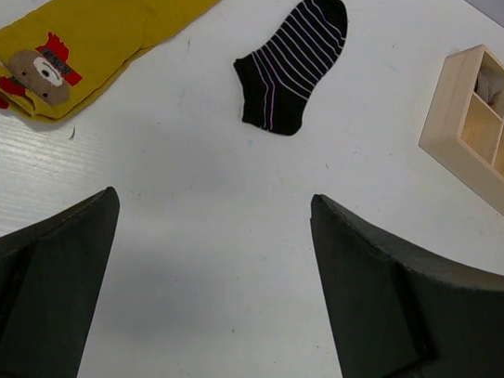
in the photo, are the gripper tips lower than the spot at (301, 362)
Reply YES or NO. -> NO
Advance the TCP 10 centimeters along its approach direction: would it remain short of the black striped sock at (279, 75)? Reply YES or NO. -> YES
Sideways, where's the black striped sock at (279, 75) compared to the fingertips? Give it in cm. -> 6.1 centimeters right
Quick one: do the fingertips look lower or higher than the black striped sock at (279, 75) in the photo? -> lower
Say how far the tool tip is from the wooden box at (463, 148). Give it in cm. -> 43.6 centimeters
